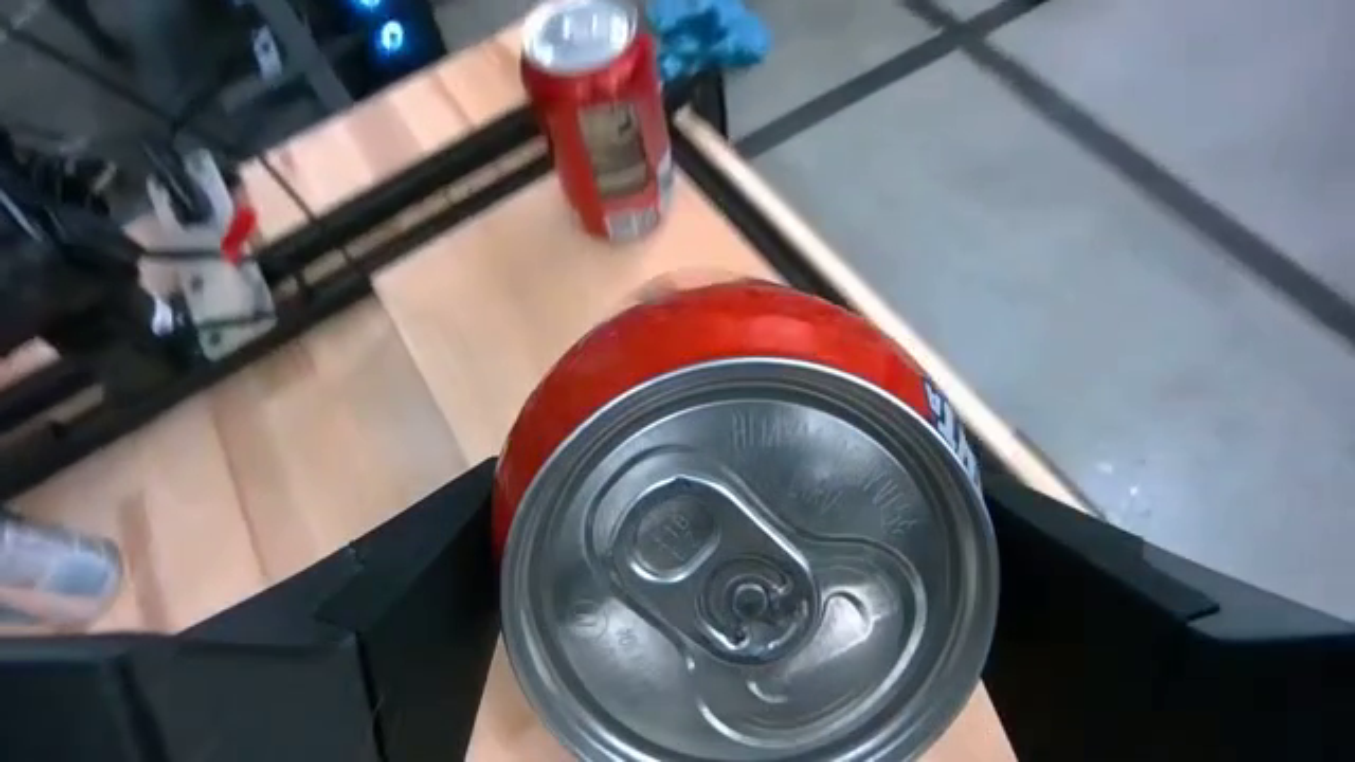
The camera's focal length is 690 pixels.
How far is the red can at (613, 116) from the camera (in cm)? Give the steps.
Real span ≈ 5.7 cm
Edge pixels: (543, 127), (660, 110)
Span in the image = √((660 − 543)² + (127 − 110)²) = 118 px
Depth = focal length × real span ÷ span in the image = 690 × 5.7 ÷ 118 = 33.3 cm
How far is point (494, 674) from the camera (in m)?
0.351
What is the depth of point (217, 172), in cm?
45.4
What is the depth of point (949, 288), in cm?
136.6
